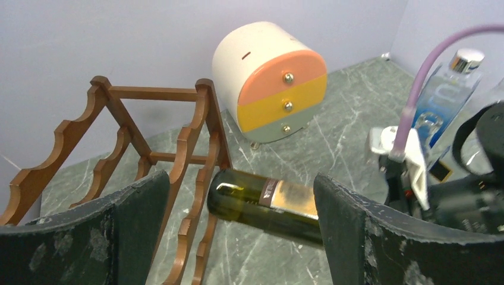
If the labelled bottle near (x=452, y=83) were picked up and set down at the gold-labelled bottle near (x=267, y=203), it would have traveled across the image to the left.
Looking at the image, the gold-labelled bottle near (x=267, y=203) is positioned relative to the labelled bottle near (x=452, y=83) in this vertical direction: down.
